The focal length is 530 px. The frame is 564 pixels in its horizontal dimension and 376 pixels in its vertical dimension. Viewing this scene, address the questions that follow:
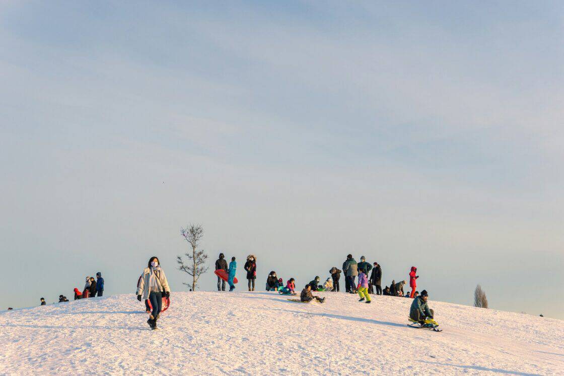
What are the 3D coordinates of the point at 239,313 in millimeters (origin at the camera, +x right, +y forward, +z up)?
(-1608, 20406, -4796)

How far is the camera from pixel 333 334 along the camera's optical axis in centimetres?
1789

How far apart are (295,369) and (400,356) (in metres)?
3.87

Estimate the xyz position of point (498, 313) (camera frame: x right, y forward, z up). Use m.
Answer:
(12.60, 31.00, -7.29)

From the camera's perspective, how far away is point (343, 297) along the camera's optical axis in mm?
27875

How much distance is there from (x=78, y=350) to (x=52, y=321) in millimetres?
5332

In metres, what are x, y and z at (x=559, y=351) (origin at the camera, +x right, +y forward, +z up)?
(11.40, 21.91, -6.72)

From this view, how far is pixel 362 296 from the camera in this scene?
27125 mm

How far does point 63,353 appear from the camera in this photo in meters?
14.5

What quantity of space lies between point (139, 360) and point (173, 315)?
19.0 ft

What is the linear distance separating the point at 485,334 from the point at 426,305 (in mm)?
4428

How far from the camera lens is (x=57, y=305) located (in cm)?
2403

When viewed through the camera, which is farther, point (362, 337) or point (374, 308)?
point (374, 308)

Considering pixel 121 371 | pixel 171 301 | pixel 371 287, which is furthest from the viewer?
pixel 371 287

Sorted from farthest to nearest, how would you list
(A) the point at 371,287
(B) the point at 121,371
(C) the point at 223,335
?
(A) the point at 371,287, (C) the point at 223,335, (B) the point at 121,371

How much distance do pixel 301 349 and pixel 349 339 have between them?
2380mm

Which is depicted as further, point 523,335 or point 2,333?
point 523,335

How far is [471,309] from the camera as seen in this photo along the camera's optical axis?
1228 inches

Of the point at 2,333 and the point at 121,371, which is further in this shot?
the point at 2,333

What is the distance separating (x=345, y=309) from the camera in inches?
923

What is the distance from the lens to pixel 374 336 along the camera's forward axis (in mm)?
18125

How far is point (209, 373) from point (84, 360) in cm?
336

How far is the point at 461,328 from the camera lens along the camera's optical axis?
941 inches
